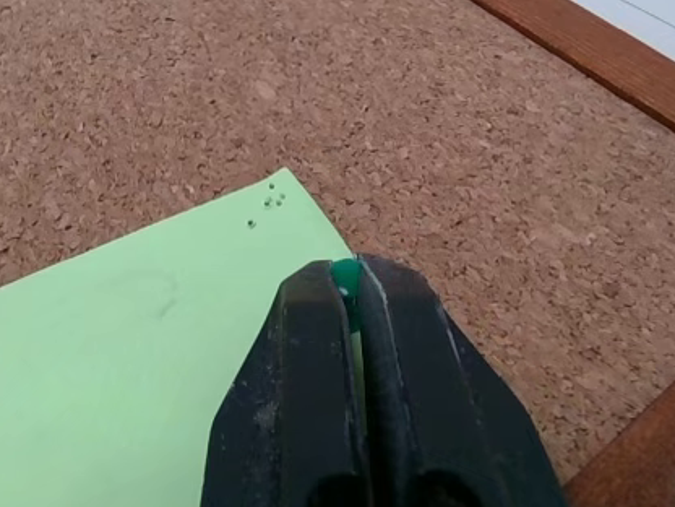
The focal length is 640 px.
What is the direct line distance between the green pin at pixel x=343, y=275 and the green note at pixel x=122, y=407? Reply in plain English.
The actual distance between the green pin at pixel x=343, y=275 and the green note at pixel x=122, y=407 is close to 4.1 cm.
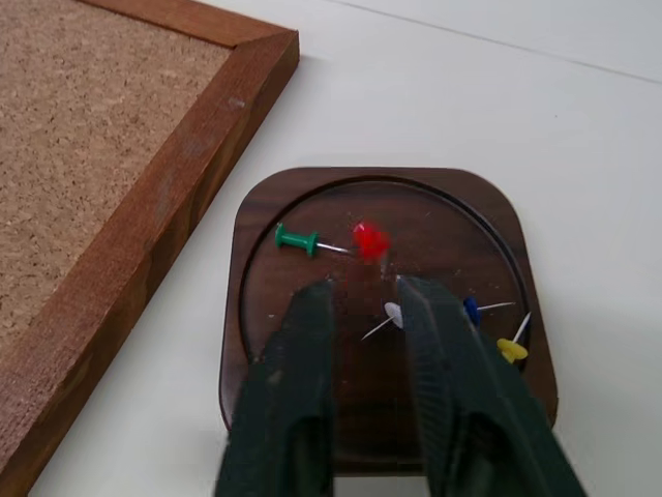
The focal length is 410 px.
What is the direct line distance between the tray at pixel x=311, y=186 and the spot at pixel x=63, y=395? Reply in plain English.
The actual distance between the tray at pixel x=311, y=186 and the spot at pixel x=63, y=395 is close to 8.8 cm.
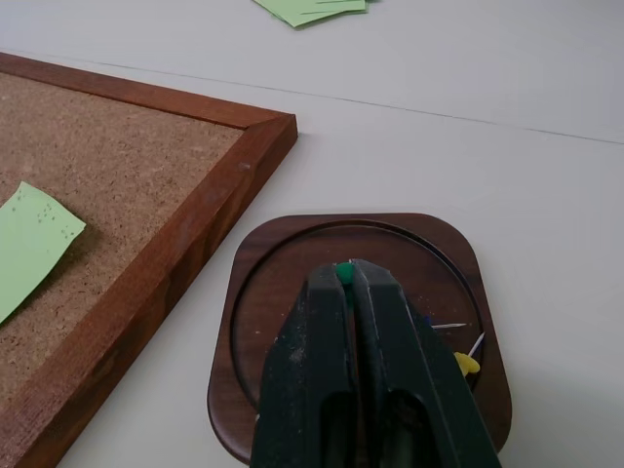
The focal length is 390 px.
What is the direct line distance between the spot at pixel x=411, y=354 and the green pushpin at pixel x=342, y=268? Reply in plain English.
The actual distance between the spot at pixel x=411, y=354 and the green pushpin at pixel x=342, y=268 is close to 3.3 cm.
